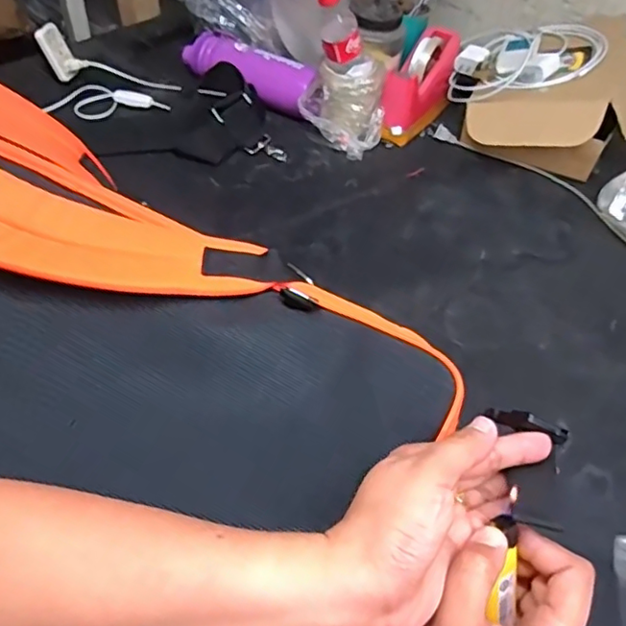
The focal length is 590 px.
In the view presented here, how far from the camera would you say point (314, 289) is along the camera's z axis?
42.1cm

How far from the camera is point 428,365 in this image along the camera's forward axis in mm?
376

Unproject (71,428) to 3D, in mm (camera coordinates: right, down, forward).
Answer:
(-152, 73, 375)

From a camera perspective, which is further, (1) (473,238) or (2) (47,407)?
(1) (473,238)

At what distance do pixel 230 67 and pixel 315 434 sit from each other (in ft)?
2.311

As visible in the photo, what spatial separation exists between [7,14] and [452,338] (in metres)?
1.265

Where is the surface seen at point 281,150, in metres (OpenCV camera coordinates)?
(-0.047, -0.247, 0.895)

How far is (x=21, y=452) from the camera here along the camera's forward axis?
0.369 m

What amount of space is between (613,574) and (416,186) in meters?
0.562

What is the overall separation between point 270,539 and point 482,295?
55.1 centimetres

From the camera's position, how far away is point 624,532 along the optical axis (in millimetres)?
535

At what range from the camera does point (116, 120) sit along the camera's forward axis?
3.028 feet

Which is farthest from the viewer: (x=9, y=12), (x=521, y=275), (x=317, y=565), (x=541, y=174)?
(x=9, y=12)

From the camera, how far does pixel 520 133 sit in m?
0.855

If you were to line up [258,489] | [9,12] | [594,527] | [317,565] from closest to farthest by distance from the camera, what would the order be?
[317,565] → [258,489] → [594,527] → [9,12]

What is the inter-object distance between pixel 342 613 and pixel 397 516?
4.4 centimetres

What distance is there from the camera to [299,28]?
95.8cm

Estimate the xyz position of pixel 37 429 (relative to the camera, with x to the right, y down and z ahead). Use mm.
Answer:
(-172, 73, 374)

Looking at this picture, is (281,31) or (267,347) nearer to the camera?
(267,347)

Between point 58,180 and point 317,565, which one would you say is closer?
point 317,565

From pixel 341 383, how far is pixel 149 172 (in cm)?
57.6

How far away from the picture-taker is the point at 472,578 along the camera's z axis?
266 mm

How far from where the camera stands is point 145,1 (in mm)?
1278
